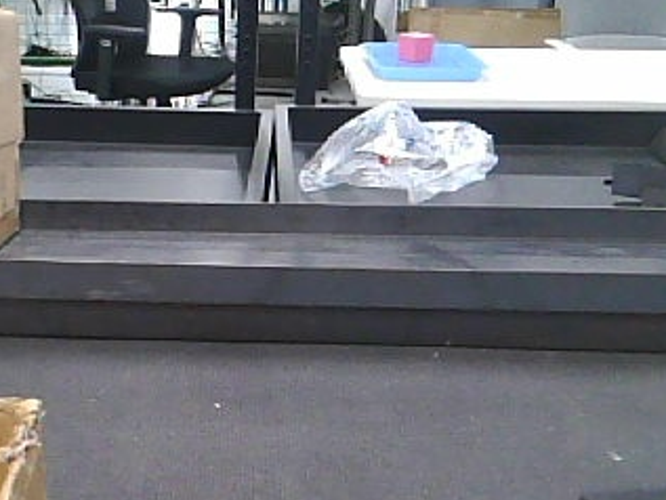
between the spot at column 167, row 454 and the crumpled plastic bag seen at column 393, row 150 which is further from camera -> the crumpled plastic bag seen at column 393, row 150
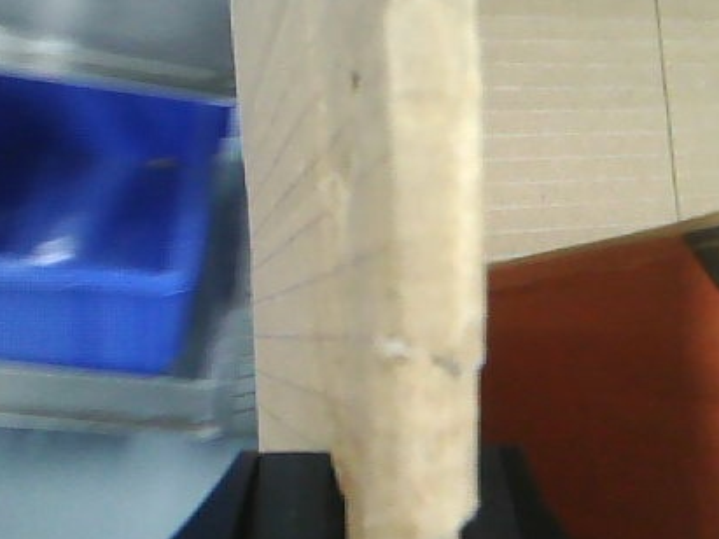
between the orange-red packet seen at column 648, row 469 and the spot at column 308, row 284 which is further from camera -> the orange-red packet seen at column 648, row 469
